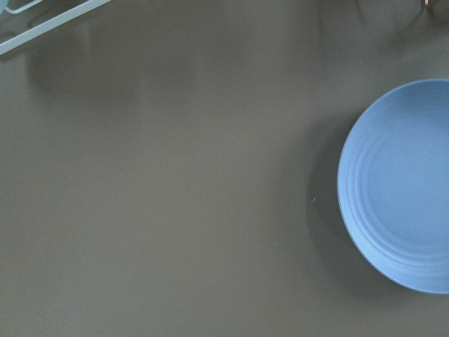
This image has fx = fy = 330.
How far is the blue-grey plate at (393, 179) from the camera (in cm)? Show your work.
Real span ≈ 19.9 cm
Edges: (393, 90), (393, 279)
Apparent span = 279 − 90 = 189 px
Distance from the camera = focal length × real span ÷ apparent span = 330 × 19.9 ÷ 189 = 34.7 cm
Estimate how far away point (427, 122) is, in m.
0.366
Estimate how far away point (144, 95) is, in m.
0.357
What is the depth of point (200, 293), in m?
0.352
